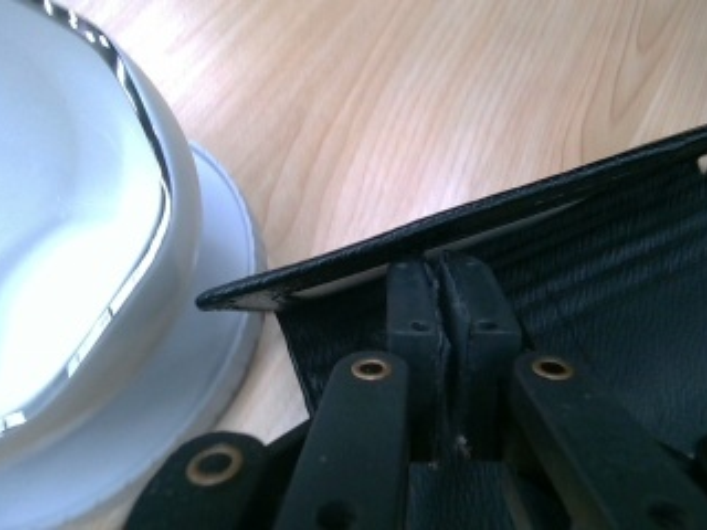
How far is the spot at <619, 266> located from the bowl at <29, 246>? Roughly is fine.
227mm.
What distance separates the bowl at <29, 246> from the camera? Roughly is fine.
190mm.
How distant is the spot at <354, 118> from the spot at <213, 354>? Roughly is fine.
126mm.
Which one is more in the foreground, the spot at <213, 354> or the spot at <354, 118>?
The spot at <213, 354>.
